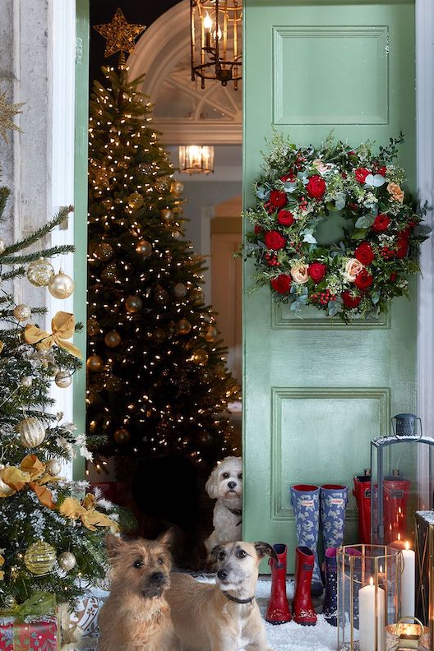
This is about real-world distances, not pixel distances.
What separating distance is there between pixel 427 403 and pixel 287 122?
5.11ft

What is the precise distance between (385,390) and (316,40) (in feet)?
5.83

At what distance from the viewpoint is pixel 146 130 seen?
19.4 ft

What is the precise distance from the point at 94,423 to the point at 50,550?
2918 mm

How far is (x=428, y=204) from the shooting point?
3.99 metres

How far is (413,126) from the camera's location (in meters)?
4.05

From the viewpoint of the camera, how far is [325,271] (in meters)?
3.80

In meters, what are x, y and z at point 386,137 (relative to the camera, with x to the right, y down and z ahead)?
(0.84, -0.93, 4.05)

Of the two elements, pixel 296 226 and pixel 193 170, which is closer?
pixel 296 226

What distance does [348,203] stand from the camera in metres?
3.82

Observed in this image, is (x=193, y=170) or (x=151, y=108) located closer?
(x=151, y=108)

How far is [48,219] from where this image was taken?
400 cm

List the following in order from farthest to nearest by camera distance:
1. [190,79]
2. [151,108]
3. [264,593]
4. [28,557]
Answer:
[190,79], [151,108], [264,593], [28,557]

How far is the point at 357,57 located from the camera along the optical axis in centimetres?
408

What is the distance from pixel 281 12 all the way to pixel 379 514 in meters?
2.48

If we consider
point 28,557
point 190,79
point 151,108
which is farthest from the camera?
point 190,79

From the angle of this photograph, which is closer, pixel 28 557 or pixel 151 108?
pixel 28 557

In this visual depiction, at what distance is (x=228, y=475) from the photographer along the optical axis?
410cm

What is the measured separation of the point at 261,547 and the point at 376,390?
137 cm

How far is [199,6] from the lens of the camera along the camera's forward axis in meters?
6.89

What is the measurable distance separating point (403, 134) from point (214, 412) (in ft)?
8.19

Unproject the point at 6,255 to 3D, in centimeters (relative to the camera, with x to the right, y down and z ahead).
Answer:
(-75, -25, 292)

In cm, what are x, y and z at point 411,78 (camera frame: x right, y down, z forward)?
(96, -122, 405)
